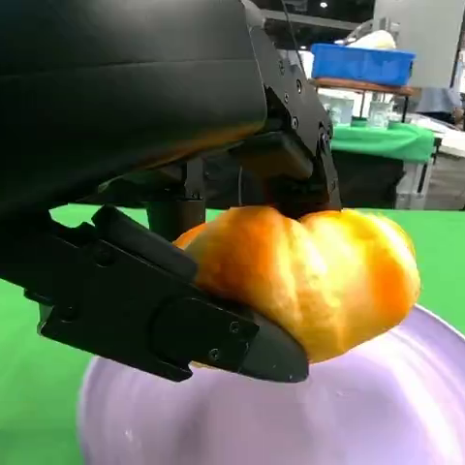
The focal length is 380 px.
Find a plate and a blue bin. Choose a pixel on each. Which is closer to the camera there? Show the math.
Plate: at (415, 396), depth ≈ 19.7 cm
Blue bin: at (339, 62), depth ≈ 90.4 cm
Compare the depths: 19.7 < 90.4
Answer: plate
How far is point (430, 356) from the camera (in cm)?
21.3
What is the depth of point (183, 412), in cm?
17.4
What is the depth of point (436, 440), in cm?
17.3
